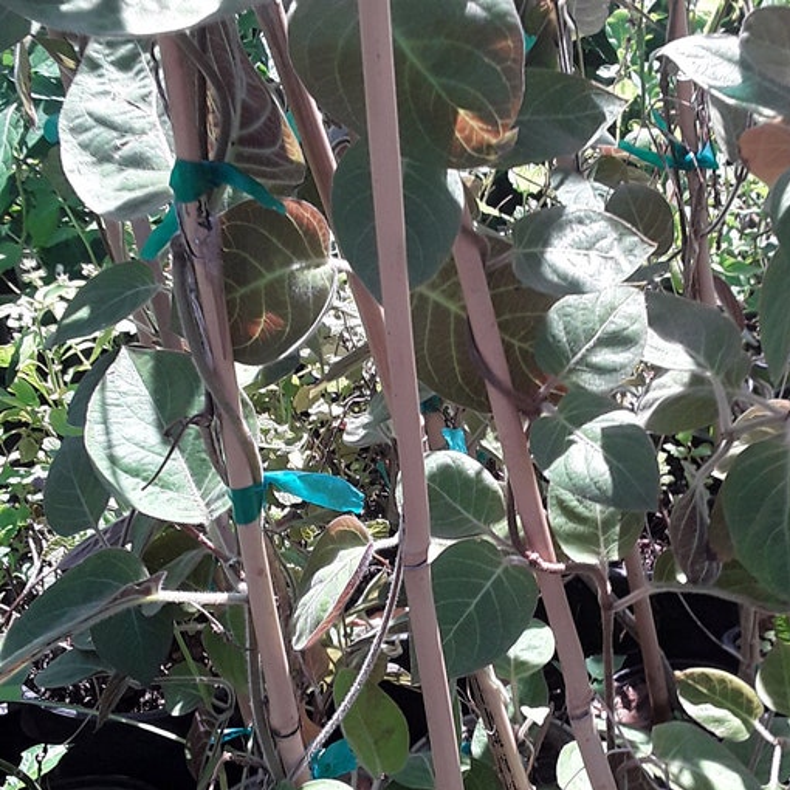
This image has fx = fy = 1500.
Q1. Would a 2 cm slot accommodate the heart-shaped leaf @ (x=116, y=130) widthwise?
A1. No.

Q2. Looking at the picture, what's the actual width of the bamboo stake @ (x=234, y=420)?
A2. Looks like 0.9 cm.

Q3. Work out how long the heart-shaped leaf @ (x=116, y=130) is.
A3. Looks like 7.9 cm.

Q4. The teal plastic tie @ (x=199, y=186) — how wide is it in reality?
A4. Just about 1.3 cm.

